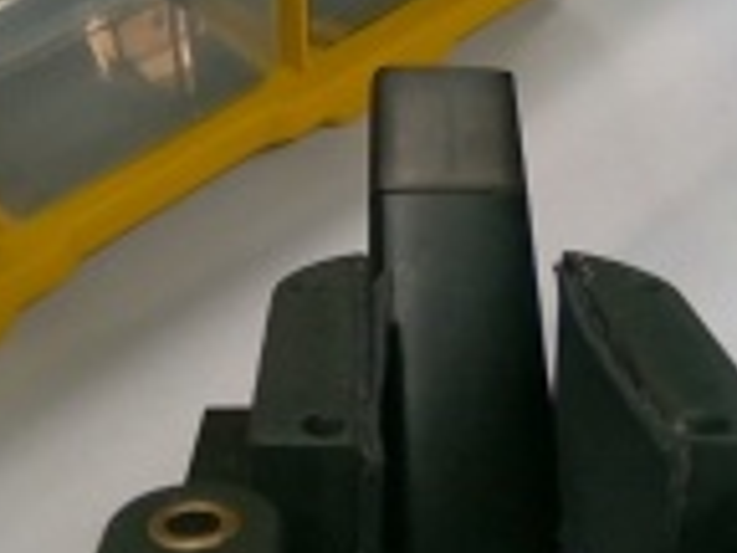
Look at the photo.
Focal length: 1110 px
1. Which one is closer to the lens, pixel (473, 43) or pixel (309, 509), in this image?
pixel (309, 509)
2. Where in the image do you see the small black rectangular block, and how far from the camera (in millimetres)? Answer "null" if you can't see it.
(452, 366), 94 mm
